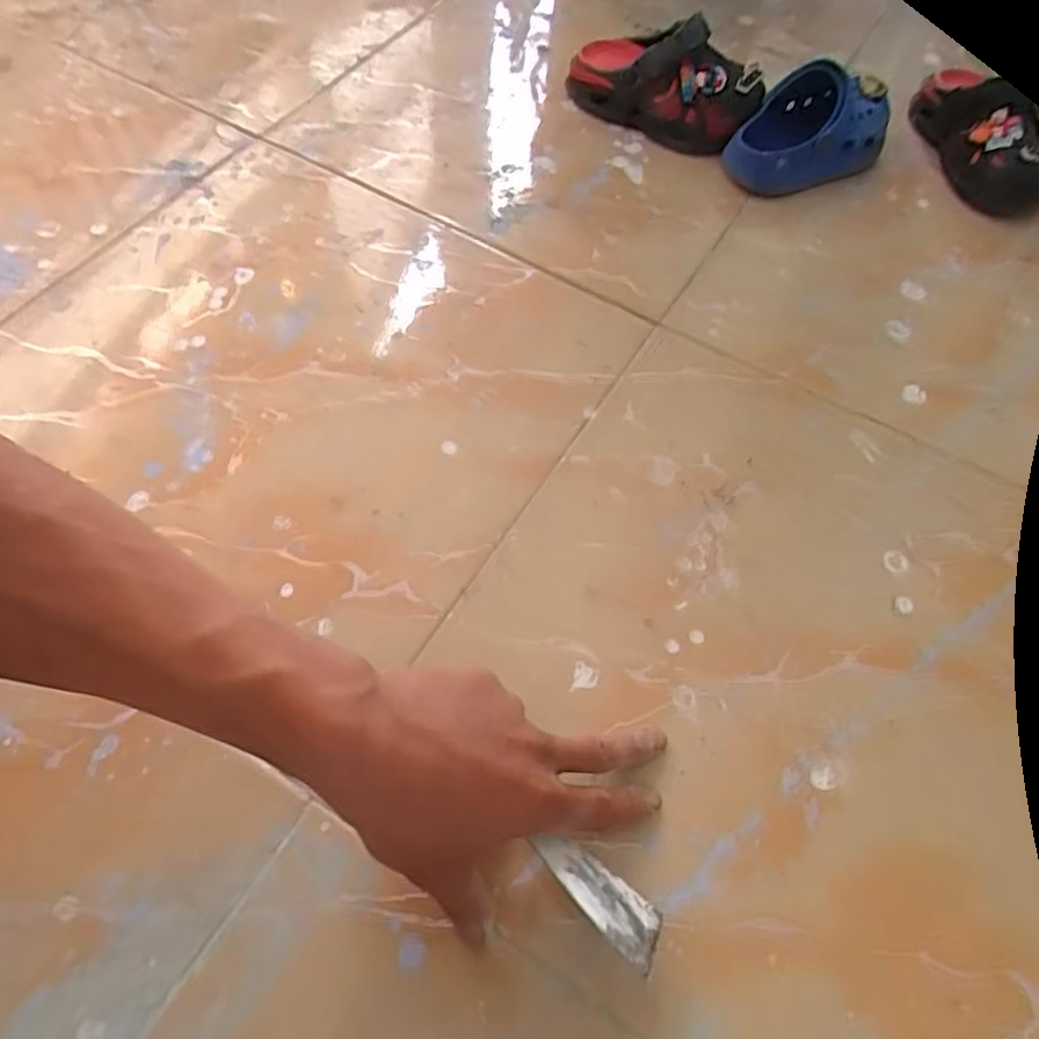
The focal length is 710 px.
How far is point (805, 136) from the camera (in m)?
0.60
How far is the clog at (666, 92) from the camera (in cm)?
63.8
